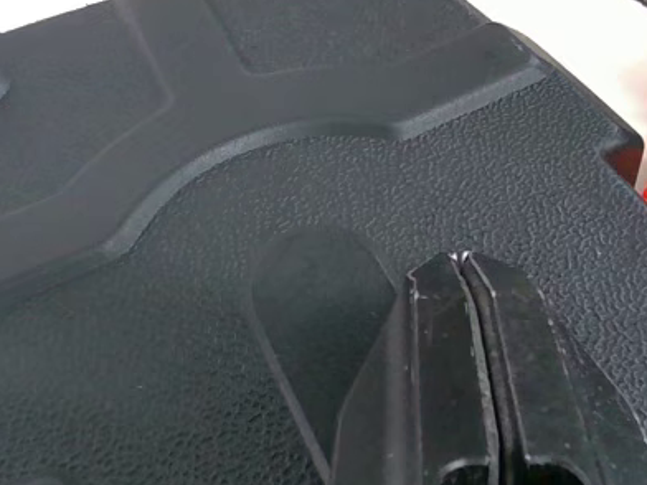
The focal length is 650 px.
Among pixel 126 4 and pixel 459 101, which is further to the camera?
pixel 126 4

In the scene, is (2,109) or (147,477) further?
(2,109)

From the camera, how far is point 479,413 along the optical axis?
0.198 ft

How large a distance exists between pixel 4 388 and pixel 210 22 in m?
0.089

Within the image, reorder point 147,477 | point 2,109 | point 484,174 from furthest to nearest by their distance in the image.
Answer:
point 2,109 → point 484,174 → point 147,477

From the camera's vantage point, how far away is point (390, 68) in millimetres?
132

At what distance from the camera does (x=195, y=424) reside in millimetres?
94

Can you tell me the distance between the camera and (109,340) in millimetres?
103

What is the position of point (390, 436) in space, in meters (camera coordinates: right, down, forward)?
(0.006, 0.018, 0.060)

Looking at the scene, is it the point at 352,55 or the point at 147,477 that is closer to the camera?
the point at 147,477

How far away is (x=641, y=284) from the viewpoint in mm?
96

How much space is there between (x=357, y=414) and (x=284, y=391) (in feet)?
0.096

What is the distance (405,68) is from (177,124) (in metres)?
0.046

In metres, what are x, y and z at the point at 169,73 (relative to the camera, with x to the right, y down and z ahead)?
(-0.032, -0.035, 0.141)

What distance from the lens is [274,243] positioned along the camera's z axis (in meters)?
0.110

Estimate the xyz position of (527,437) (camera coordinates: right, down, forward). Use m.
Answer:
(0.019, 0.018, 0.058)

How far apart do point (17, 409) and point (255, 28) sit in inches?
3.60

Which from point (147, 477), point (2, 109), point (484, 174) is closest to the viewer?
point (147, 477)

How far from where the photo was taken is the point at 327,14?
148mm

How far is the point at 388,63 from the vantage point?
0.134m

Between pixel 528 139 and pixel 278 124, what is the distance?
4.7 centimetres

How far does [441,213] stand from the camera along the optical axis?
0.360 ft

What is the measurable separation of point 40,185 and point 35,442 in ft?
0.165
